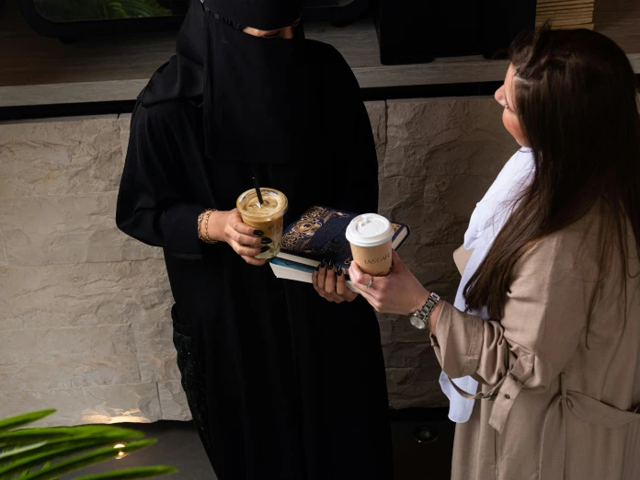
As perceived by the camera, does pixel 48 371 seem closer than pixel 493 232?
No

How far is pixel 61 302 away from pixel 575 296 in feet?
5.78

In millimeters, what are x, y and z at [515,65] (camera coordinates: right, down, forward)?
(338, -302, 1250)

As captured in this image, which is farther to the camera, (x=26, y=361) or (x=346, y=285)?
(x=26, y=361)

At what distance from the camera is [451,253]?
7.79 ft

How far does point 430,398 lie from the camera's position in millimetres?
2696

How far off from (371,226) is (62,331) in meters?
1.54

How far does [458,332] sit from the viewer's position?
1377 mm

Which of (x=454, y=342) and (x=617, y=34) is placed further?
(x=617, y=34)

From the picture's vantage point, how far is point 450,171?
221 centimetres

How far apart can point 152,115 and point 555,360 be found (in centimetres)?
100

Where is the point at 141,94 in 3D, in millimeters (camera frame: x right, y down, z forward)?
(-417, -340, 1695)

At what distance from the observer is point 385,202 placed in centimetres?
226

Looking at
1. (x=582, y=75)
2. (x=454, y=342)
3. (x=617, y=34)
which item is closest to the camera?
(x=582, y=75)

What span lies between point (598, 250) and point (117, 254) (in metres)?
1.59

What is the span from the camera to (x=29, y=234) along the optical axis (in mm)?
2292

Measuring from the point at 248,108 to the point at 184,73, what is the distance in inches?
7.2

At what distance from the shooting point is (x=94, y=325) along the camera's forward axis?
8.17 feet

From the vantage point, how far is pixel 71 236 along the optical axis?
230 cm

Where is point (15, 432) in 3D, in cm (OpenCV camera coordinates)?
(-36, 23, 86)

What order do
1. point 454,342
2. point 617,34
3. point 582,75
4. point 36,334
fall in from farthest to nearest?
point 36,334, point 617,34, point 454,342, point 582,75

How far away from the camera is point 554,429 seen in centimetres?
146

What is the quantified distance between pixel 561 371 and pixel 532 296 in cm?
21
